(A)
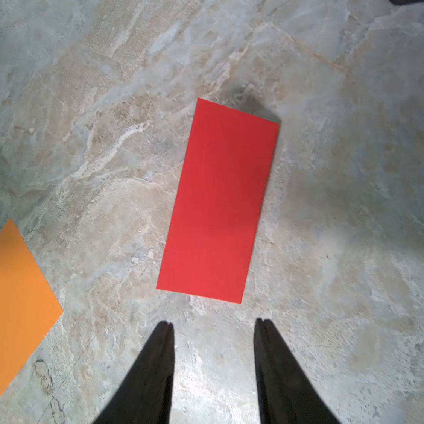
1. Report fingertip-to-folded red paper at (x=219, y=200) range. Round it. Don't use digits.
three inches
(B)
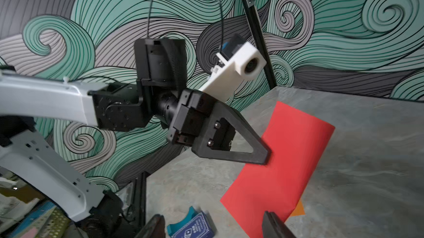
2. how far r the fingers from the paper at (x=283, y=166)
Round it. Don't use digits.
three inches
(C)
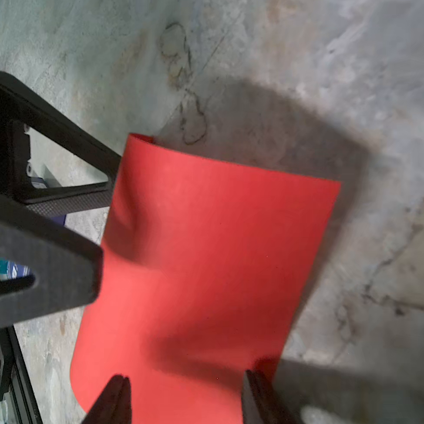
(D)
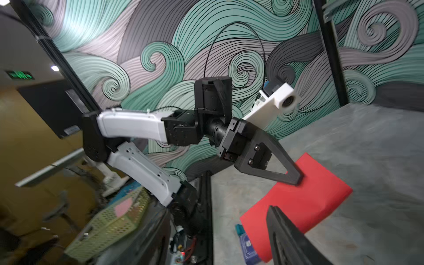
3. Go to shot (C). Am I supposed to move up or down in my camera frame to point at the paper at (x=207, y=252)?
up
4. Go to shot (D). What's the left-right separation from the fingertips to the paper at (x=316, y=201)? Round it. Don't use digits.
right by four inches
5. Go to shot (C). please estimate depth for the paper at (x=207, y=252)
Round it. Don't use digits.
four inches
